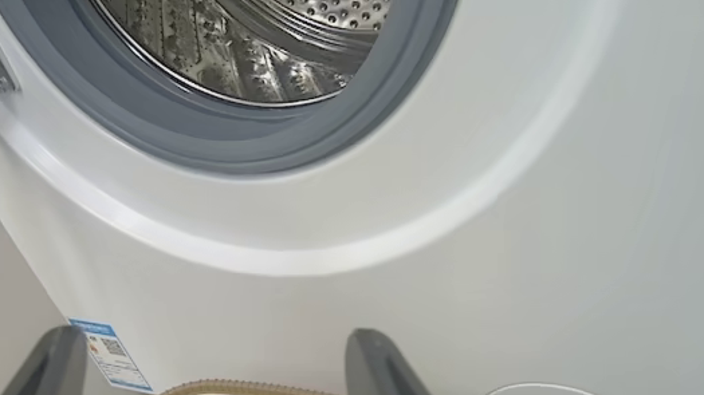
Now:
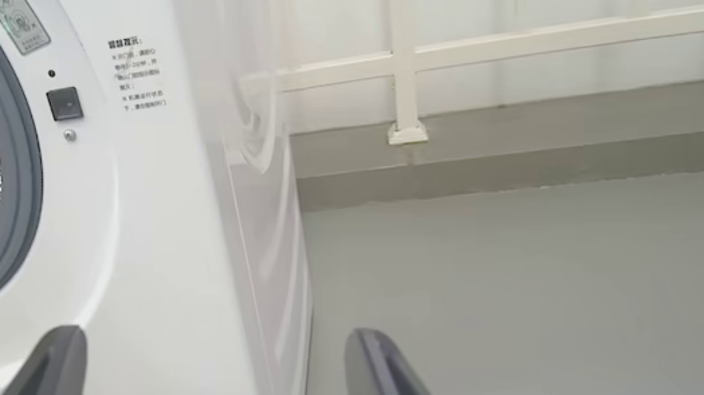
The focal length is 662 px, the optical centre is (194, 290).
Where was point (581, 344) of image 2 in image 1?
out of view
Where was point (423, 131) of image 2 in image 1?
out of view
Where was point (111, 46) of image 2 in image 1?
out of view
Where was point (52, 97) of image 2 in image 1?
out of view
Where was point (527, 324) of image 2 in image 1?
out of view
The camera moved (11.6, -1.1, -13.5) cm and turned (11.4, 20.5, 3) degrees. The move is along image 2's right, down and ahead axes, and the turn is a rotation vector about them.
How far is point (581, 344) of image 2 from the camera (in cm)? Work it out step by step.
Same point in image 1: out of view, so can't triangulate
Estimated depth ~ 81.5 cm
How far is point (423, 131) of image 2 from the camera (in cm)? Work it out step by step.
Same point in image 1: out of view, so can't triangulate
Estimated depth ~ 127.6 cm
